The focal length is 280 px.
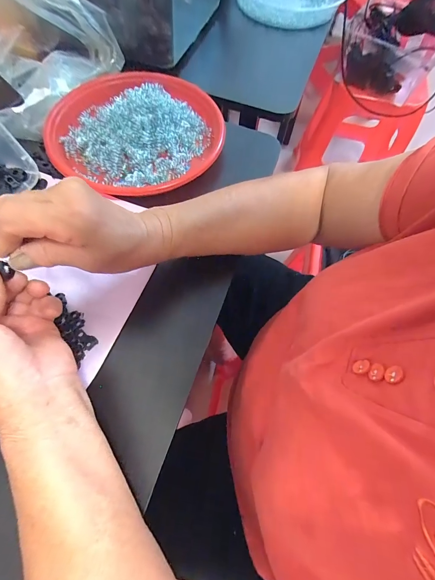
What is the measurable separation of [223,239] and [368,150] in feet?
5.12

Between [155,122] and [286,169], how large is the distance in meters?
1.38

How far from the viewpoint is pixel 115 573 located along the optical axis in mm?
168

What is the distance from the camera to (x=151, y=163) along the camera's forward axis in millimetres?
385

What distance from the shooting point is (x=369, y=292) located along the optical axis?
22.5 cm

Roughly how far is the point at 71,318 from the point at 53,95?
336 millimetres

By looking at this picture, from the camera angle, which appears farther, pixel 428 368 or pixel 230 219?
pixel 230 219

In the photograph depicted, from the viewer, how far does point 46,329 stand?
24.4 centimetres

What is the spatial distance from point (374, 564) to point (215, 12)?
83.0 centimetres

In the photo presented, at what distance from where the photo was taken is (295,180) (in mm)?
315

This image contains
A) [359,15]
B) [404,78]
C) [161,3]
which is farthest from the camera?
[404,78]

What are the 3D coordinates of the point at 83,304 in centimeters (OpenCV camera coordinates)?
(-14.8, 1.6, 31.1)

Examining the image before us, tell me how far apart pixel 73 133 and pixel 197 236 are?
0.921 ft

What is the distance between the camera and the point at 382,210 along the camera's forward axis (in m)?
0.26

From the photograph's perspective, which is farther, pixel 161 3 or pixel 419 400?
pixel 161 3

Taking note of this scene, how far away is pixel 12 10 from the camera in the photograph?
398 millimetres

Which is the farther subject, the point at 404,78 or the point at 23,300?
the point at 404,78

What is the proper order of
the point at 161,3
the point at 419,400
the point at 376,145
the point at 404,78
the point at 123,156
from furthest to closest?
the point at 376,145 > the point at 404,78 > the point at 161,3 > the point at 123,156 > the point at 419,400

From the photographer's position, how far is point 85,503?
0.18 meters

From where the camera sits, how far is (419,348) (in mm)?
177

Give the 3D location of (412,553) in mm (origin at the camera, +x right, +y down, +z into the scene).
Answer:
(91, 123, 131)

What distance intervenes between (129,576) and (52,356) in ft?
0.49

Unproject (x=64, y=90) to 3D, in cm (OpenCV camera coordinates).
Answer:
(-22.2, -29.0, 41.1)
